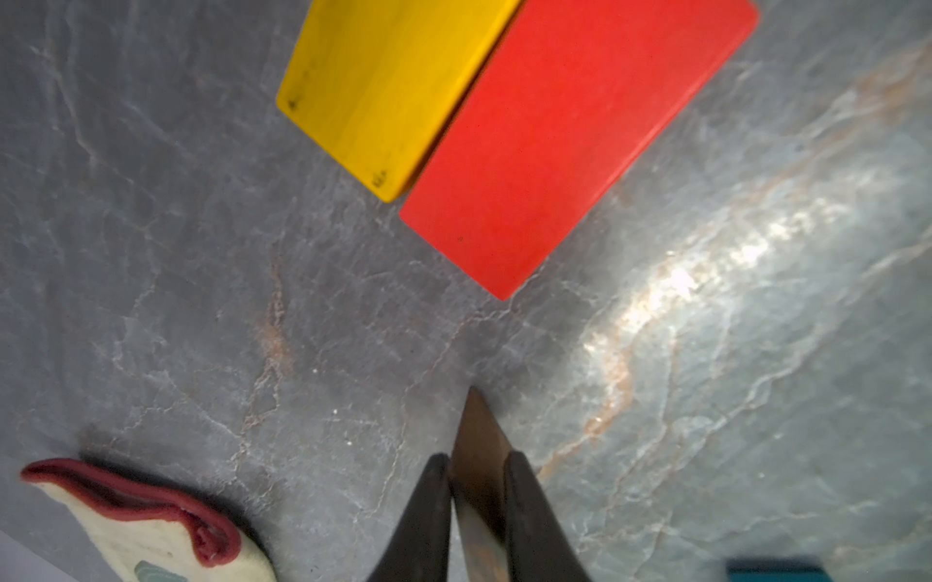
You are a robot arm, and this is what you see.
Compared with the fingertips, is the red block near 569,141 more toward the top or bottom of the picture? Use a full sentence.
The red block near 569,141 is nearer the top of the picture than the fingertips.

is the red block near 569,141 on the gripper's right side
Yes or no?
yes

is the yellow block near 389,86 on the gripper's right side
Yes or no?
no

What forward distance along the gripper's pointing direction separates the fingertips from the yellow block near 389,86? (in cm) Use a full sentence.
Projected onto the approach axis, the distance from the fingertips to the yellow block near 389,86 comes to 0.6cm.

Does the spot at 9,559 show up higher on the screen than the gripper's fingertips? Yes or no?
No.

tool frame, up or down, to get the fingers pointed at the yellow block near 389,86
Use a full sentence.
In the gripper's own frame, pointing straight at the yellow block near 389,86 requires the gripper to move up.

